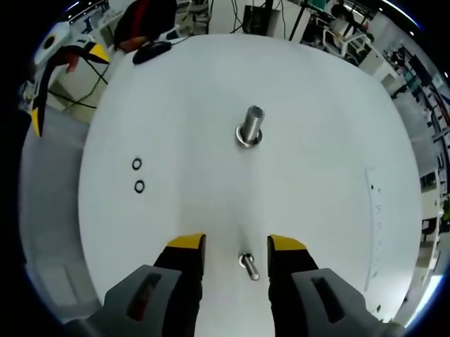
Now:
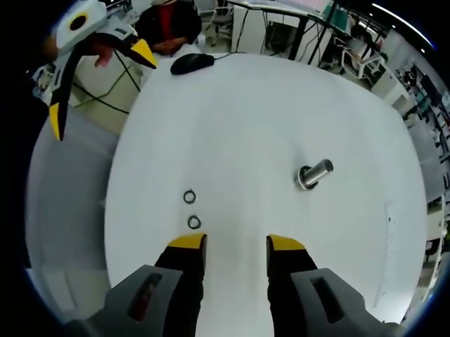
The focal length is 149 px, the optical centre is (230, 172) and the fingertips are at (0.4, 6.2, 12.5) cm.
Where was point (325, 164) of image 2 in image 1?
[252, 110]
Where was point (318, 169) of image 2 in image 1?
[248, 118]
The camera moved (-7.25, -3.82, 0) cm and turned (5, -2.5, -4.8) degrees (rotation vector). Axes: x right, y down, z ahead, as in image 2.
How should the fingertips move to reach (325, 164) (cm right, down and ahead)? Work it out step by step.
In image 1: (252, 110)
Lens distortion: too large to triangulate
Estimated depth ~ 14.6 cm
Right of the camera ~ 10.8 cm
Down from the camera ~ -0.8 cm
Offset = (right, down, depth) - fingertips = (10.8, -0.8, 14.6) - (0.4, 6.2, 12.5) = (10.4, -7.0, 2.1) cm
Would the fingertips close on that exact spot? no
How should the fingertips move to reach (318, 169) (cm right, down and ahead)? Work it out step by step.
In image 1: (248, 118)
Lens distortion: too large to triangulate
Estimated depth ~ 15.6 cm
Right of the camera ~ 10.4 cm
Down from the camera ~ -0.3 cm
Offset = (right, down, depth) - fingertips = (10.4, -0.3, 15.6) - (0.4, 6.2, 12.5) = (10.0, -6.5, 3.1) cm
Would the fingertips close on that exact spot? no
